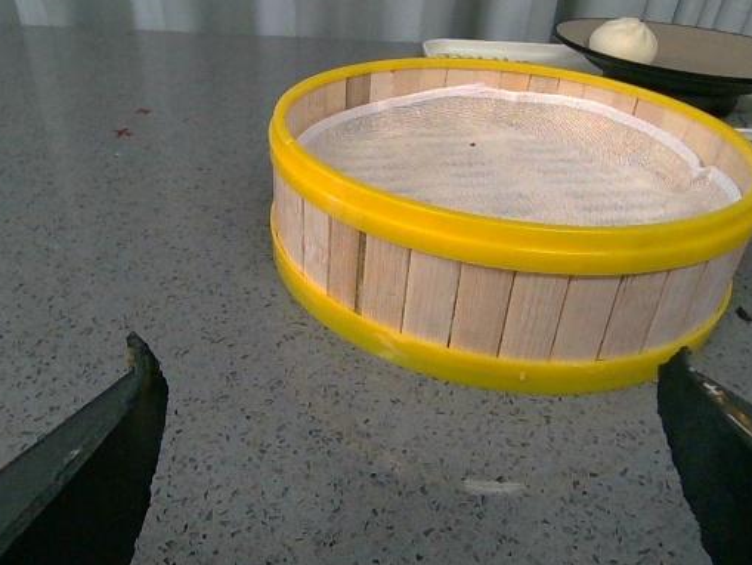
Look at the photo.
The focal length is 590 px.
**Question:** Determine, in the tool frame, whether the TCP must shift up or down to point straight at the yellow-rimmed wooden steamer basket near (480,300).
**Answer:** down

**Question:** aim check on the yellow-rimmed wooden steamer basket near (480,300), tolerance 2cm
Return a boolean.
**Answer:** False

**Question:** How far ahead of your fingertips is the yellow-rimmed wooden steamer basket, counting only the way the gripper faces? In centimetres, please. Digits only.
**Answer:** 8.4

